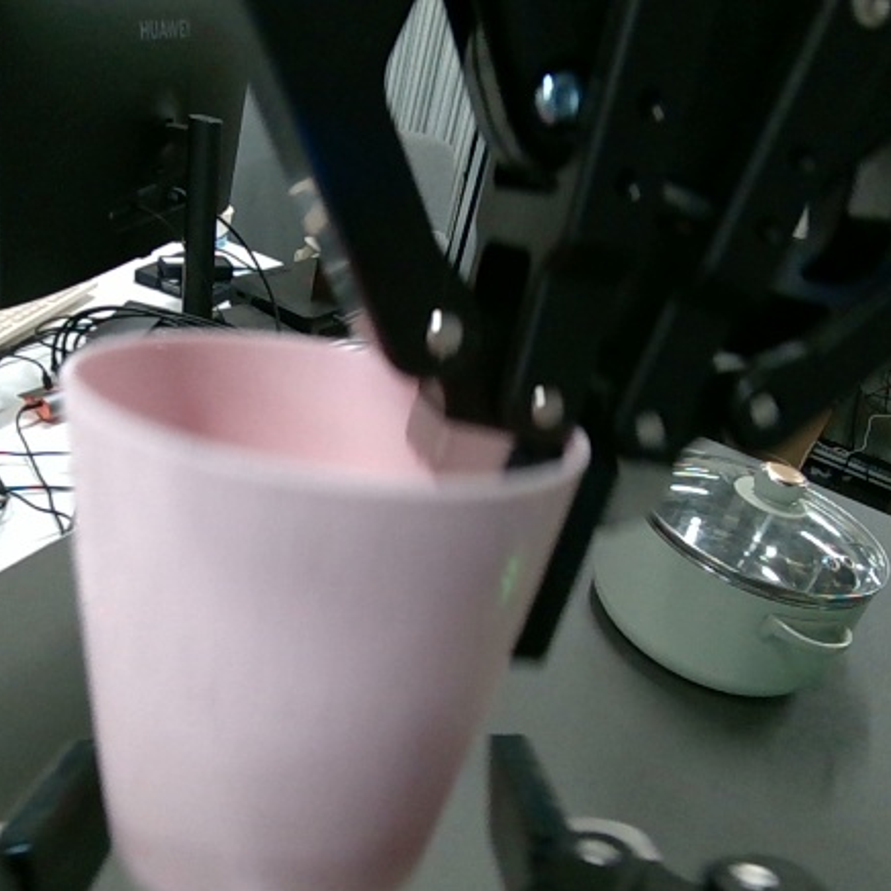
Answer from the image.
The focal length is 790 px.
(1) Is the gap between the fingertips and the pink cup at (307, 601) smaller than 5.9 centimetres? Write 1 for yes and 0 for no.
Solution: 0
